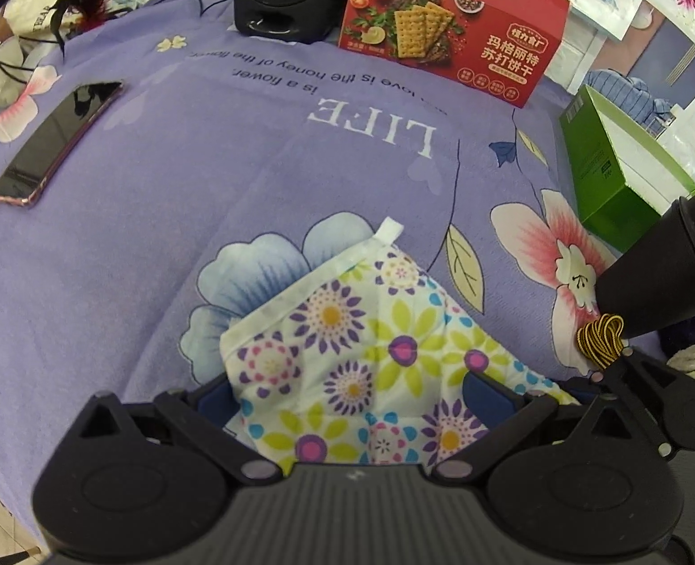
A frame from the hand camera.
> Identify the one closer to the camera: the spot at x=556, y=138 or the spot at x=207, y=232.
The spot at x=207, y=232.
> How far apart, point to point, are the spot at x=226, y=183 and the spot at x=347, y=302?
11.4 cm.
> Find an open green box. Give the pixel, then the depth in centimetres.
x=616, y=159, 21.2 cm
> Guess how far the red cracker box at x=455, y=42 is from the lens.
27.7 cm.
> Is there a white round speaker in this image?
No.
